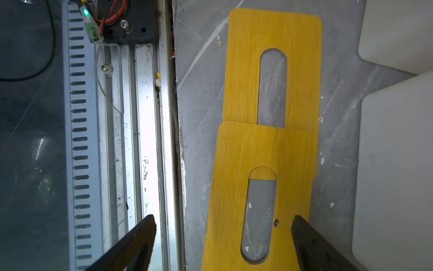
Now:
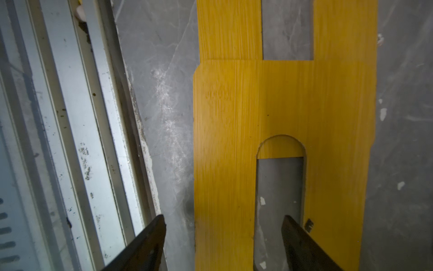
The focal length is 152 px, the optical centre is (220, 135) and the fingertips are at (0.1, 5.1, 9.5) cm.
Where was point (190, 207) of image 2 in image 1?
[205, 204]
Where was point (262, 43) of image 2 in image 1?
[257, 114]
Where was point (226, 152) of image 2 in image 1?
[232, 172]
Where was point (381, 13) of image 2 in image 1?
[322, 106]
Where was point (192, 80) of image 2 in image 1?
[217, 129]
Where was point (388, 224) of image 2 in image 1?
[324, 229]
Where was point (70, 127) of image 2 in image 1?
[138, 146]
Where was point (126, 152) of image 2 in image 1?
[172, 165]
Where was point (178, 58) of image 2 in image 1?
[209, 115]
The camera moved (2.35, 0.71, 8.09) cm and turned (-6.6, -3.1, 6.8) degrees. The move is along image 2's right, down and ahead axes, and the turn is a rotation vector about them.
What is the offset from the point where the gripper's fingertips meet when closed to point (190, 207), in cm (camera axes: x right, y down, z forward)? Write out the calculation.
Match in image 1: (205, 204)
Lens distortion: small
With the camera's turn undone = (205, 204) rotated by (6.6, 3.1, -6.8) degrees = (221, 184)
Shift in x = 221 − 190 = 31 px
Pixels from centre = 221 − 220 = 1 px
Depth = (focal length × move right − pixels from centre × move ahead) / shift = (152 × 2.35 − 1 × 8.09) / 31 = (357.2 − 8.09) / 31 = 349.11 / 31 = 11.3 cm
Right of the camera ≈ -2.2 cm
Down from the camera ≈ 5.0 cm
Offset = (right, down, depth) − fingertips = (-2.2, 5.0, 11.3) − (0.1, 5.1, 9.5) = (-2.3, -0.1, 1.8) cm
Between the fingers? no
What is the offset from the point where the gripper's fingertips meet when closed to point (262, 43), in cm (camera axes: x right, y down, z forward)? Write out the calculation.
Match in image 1: (257, 114)
Lens distortion: small, but non-square pixels can throw off triangulation
Depth by eye ≈ 11.0 cm
Right of the camera ≈ 3.0 cm
Down from the camera ≈ -6.2 cm
Offset = (right, down, depth) − fingertips = (3.0, -6.2, 11.0) − (0.1, 5.1, 9.5) = (2.9, -11.3, 1.5) cm
Between the fingers? no
